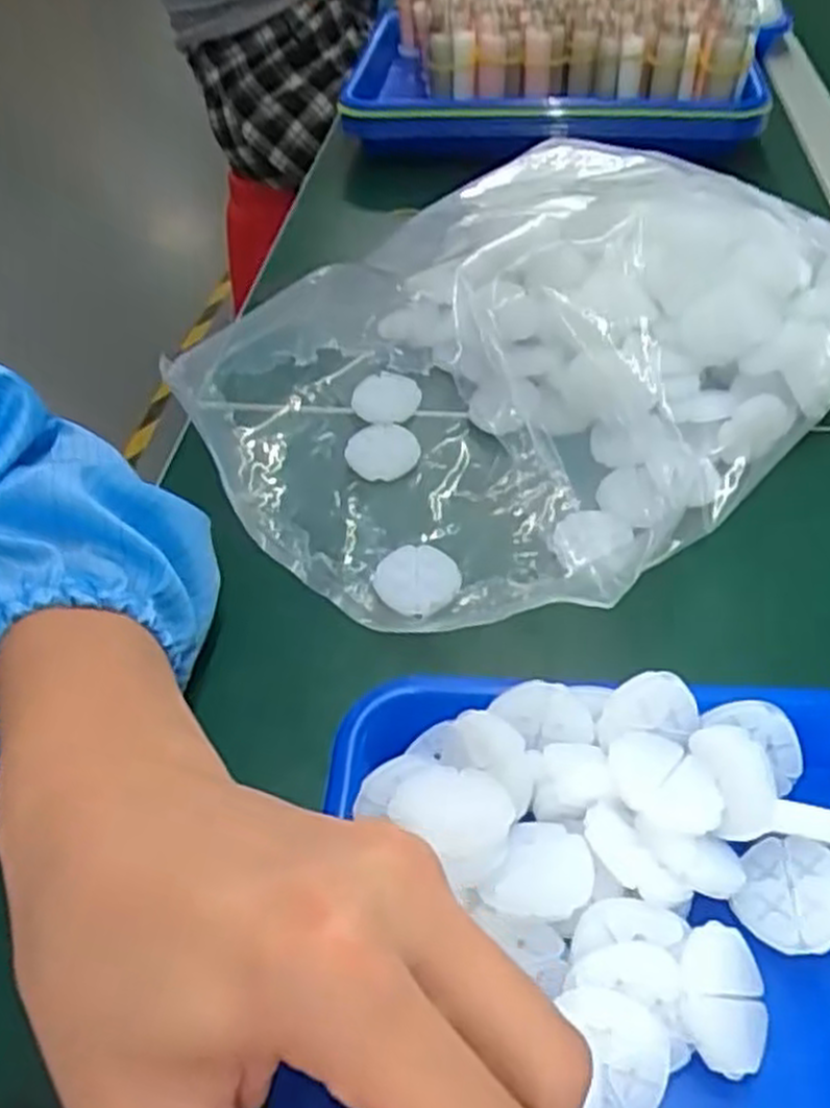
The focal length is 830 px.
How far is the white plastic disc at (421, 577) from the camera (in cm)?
37.0
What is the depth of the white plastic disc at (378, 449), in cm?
43.8
